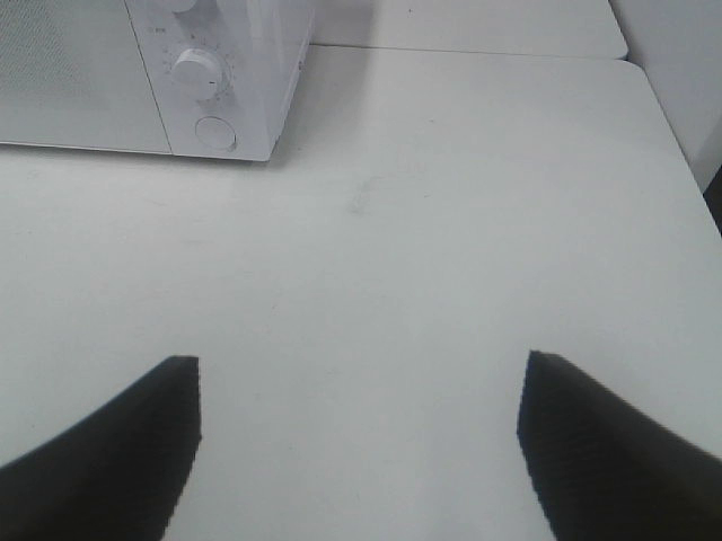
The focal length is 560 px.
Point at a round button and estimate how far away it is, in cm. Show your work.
Pixel: (214, 132)
Endpoints: (196, 133), (235, 133)
Size in pixels = 235 − 196 = 39 px
Real size ≈ 3.5 cm
Distance from the camera = focal length × real size / size in pixels = 560 × 3.5 / 39 = 50.3 cm
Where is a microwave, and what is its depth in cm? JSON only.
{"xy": [182, 78], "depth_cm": 44.7}
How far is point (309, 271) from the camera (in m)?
0.46
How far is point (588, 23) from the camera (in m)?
0.74
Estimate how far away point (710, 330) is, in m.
0.42
